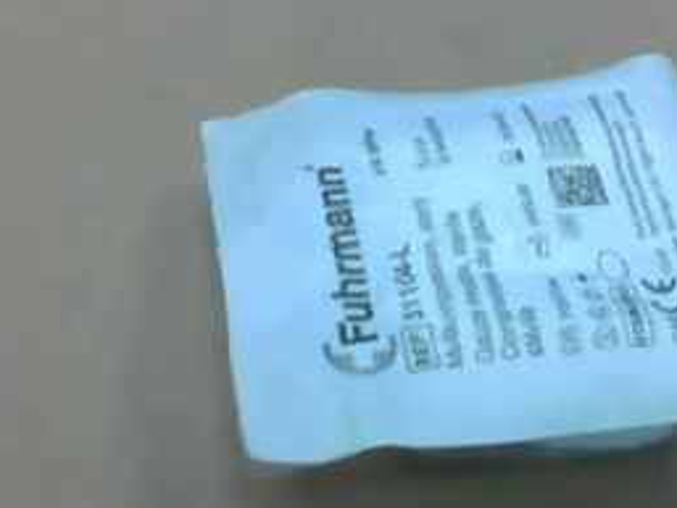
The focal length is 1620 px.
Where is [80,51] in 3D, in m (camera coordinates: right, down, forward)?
(-0.046, -0.036, 0.292)

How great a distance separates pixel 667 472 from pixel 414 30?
99mm

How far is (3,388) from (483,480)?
0.074 metres

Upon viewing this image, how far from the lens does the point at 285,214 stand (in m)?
0.243

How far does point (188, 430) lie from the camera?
0.815 feet

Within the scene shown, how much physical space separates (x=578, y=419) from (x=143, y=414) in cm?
6.8

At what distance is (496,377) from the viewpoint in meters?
0.224

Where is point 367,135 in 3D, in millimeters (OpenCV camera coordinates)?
(5, -19, 255)

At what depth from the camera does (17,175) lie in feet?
0.900

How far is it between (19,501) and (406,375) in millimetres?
61

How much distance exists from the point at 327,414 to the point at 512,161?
5.4 cm

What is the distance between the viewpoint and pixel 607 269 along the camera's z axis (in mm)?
238

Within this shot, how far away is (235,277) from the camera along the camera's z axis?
0.235 m

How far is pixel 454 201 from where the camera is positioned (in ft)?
0.798

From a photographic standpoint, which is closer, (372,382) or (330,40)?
(372,382)

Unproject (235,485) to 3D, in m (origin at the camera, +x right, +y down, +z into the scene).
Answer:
(-0.015, 0.035, 0.244)

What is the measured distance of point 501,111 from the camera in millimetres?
259

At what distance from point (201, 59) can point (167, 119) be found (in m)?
0.016

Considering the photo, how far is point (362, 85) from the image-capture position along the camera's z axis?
293mm
